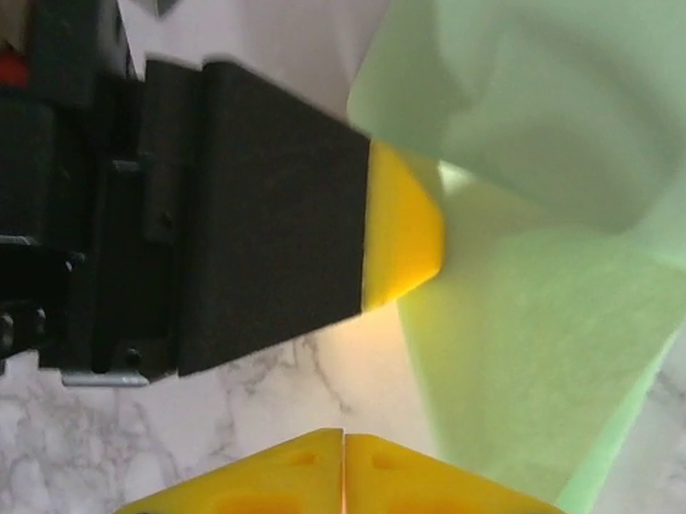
Operator: Who is nearer to the camera, point (92, 241) or point (523, 183)? Return JSON.
Robot: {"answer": "point (92, 241)"}
Operator: Tell me the distance from the camera to point (459, 299). (Unit: millimeters) Return JSON.
Robot: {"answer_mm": 142}
Operator: Give me the direct distance from point (459, 299) to point (151, 78). (Unit: millimeters) Return JSON.
Robot: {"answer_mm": 87}
Operator: What is the distance between point (182, 16) and point (523, 183), measured point to point, in millimeters? Return JSON.
Robot: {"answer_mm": 144}
Operator: Which of point (182, 16) and point (151, 78) is at the front, depth-wise? Return JSON.
Robot: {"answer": "point (151, 78)"}
Operator: How much is the distance from point (625, 2) to point (133, 224), in millimeters? Return JSON.
Robot: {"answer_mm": 119}
Operator: In this picture, how far from the camera is point (625, 2), in millimeters? Return JSON.
Robot: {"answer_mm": 128}
